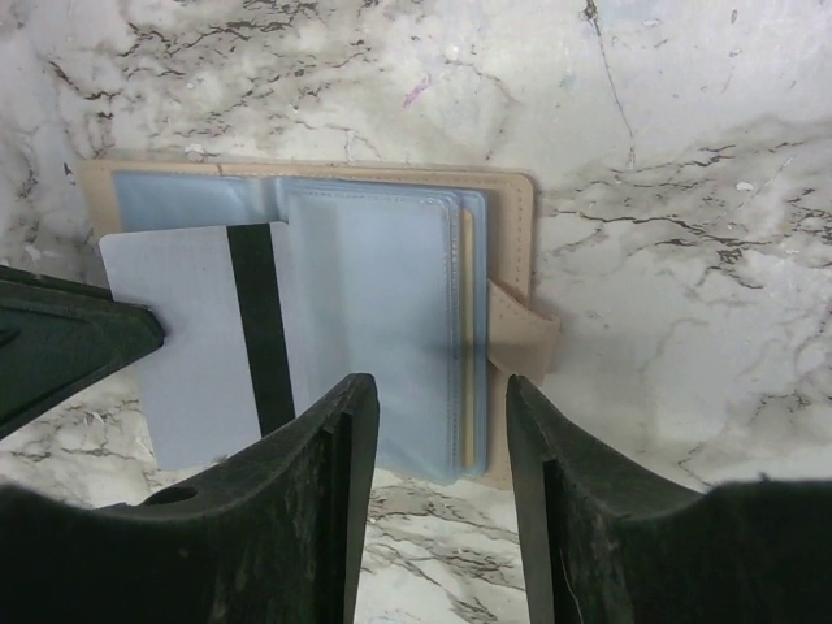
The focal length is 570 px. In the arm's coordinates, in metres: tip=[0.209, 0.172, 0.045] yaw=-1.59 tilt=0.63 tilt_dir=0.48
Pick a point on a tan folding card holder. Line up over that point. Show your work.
Tan folding card holder: at (523, 332)
Where the gripper would land: (472, 348)
Gap right in the image ~ 0.015 m
Gap up in the image ~ 0.005 m
Image right, in the arm's axes = (cos(yaw), sin(yaw)) = (cos(-1.59), sin(-1.59)) = (-0.019, -1.000)
Image up, in the arm's axes = (-sin(yaw), cos(yaw)) = (1.000, -0.019)
Move = gap right * image right + gap up * image up = 0.015 * (-0.019, -1.000) + 0.005 * (1.000, -0.019) = (0.005, -0.015) m
Target = tip + move = (0.209, 0.172) + (0.005, -0.015) = (0.214, 0.157) m
Distance to move = sqrt(0.005**2 + (-0.015)**2) = 0.016 m
Lined up before the move (within 0.02 m)? 0.016 < 0.02, so yes
